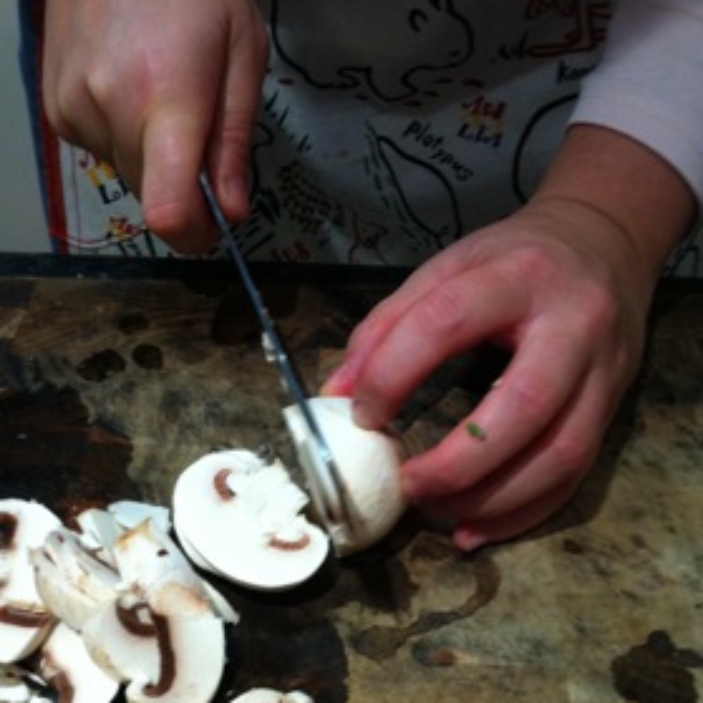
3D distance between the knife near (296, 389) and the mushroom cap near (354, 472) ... 25 millimeters
